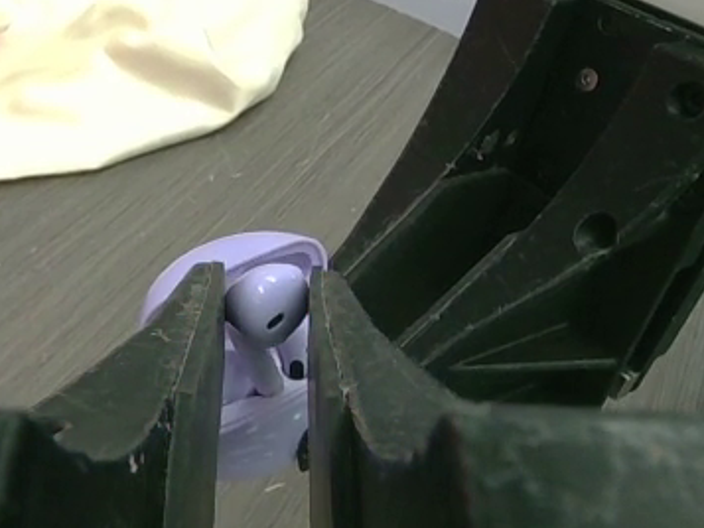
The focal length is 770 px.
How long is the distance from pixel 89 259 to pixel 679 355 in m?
0.354

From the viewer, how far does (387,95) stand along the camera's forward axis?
607 mm

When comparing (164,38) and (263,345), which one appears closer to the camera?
(263,345)

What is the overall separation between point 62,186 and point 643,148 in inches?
15.50

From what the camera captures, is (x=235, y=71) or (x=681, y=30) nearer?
(x=681, y=30)

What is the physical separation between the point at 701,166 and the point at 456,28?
60.6 centimetres

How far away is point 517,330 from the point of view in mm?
186

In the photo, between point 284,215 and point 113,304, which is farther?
point 284,215

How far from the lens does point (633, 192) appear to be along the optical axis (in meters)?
0.168

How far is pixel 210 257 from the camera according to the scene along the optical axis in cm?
16.0

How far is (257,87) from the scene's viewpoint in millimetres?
538

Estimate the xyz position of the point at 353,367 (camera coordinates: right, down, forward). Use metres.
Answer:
(0.000, 0.012, 0.096)

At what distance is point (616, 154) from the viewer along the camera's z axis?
0.171 m

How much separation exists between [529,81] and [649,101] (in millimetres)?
33

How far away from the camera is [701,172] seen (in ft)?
0.535

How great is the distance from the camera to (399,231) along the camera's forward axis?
19.0 cm

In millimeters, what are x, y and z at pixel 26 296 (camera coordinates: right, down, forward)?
(-180, 18, 415)

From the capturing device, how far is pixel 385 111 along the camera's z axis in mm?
593

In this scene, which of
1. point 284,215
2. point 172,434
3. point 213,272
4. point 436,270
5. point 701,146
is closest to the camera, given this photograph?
point 172,434

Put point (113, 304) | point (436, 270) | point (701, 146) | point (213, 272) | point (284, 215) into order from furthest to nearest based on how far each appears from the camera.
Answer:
point (284, 215) → point (113, 304) → point (436, 270) → point (701, 146) → point (213, 272)

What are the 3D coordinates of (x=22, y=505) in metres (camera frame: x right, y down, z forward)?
(-0.015, 0.011, 0.034)

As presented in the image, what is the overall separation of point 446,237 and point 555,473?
0.561 feet

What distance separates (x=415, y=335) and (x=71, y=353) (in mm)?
277
